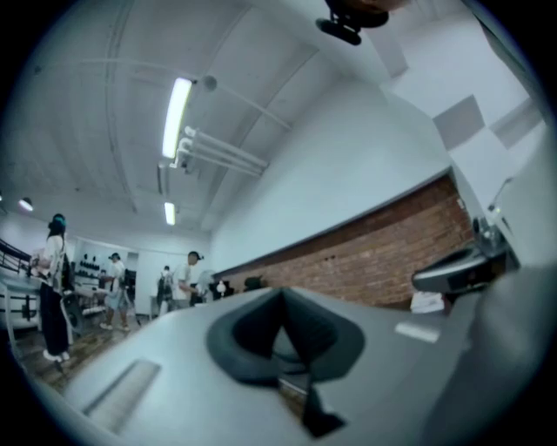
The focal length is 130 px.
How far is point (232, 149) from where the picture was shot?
1605mm

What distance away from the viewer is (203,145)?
1.450 meters

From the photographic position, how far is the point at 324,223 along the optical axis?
3.418 ft

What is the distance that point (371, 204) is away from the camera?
76.7 centimetres

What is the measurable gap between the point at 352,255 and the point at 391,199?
1.666 ft

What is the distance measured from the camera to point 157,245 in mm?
3043

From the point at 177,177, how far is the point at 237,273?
211.5 cm

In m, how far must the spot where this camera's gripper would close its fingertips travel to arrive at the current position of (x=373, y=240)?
0.995

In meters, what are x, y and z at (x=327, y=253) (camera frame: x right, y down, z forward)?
(0.437, 0.263, 1.117)

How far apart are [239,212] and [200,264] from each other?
99.56 inches

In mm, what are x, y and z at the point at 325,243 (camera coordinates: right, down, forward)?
(429, 181, 1148)

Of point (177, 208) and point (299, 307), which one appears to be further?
point (177, 208)

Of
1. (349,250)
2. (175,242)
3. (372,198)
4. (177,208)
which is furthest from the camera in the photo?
(175,242)

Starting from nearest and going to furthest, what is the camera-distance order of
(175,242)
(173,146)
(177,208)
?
1. (173,146)
2. (177,208)
3. (175,242)

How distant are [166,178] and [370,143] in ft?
9.140

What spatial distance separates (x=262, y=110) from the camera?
1.354 meters

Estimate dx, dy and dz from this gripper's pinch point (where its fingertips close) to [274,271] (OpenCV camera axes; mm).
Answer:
(-65, 568, 1533)

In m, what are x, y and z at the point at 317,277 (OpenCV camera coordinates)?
(0.359, 0.504, 1.149)

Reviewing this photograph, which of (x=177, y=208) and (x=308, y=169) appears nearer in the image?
(x=308, y=169)

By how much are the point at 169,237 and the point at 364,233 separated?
15.617 ft

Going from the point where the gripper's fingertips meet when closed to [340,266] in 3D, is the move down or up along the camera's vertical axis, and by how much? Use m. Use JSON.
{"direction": "down", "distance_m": 0.306}

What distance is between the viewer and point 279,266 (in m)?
1.580

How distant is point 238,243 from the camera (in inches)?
90.00

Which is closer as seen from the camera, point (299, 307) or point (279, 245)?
point (299, 307)

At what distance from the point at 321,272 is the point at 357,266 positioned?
1.101 ft

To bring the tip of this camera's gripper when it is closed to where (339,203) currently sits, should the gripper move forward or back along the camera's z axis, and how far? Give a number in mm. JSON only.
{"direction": "forward", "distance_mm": 844}

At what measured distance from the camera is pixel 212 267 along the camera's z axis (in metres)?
3.624
